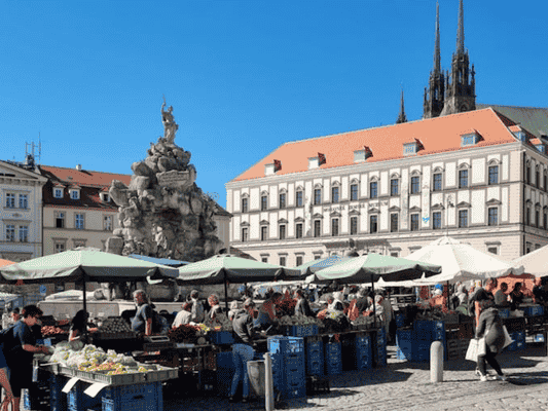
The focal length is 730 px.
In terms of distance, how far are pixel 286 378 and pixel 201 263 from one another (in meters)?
5.75

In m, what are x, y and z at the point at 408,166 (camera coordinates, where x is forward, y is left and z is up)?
(62.30, -11.55, 3.31)

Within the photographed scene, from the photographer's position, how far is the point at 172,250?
26216mm

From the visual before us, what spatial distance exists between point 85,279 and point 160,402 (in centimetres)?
443

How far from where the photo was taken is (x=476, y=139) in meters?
58.9

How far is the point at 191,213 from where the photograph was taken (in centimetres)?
2671

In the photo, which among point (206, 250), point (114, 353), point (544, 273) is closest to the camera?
point (114, 353)

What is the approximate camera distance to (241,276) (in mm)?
14948

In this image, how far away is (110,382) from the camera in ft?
25.3

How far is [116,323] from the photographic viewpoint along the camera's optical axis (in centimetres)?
1115

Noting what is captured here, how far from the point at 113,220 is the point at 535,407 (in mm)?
55442

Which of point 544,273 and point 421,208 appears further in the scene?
point 421,208

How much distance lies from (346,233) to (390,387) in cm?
5467

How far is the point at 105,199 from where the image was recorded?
61707 mm

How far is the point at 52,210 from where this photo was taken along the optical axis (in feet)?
195

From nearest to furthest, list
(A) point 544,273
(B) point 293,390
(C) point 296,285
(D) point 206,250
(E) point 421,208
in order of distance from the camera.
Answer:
(B) point 293,390 < (A) point 544,273 < (D) point 206,250 < (C) point 296,285 < (E) point 421,208

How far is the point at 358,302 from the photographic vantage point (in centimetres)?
1898

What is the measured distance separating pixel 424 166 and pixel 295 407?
53377 millimetres

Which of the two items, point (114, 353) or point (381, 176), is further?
point (381, 176)

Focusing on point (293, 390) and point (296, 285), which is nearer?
point (293, 390)

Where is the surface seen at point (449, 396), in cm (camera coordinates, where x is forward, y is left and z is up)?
(1042, -252, -274)

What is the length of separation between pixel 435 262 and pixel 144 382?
10.9m

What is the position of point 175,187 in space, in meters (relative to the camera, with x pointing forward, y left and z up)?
(26.43, 3.59, 0.65)
